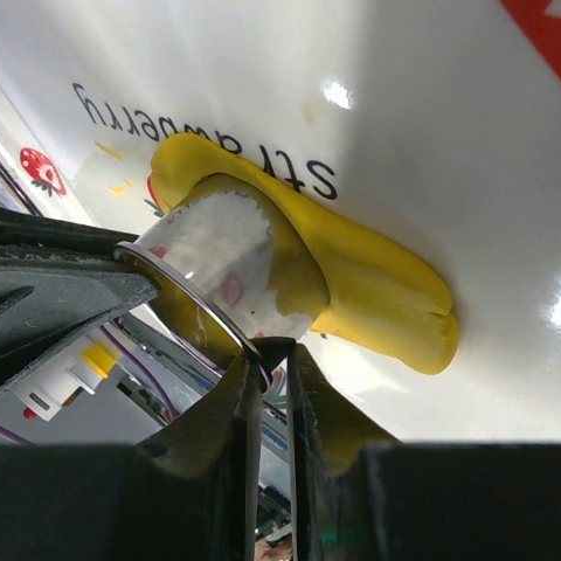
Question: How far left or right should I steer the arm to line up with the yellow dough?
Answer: 0.028 m to the right

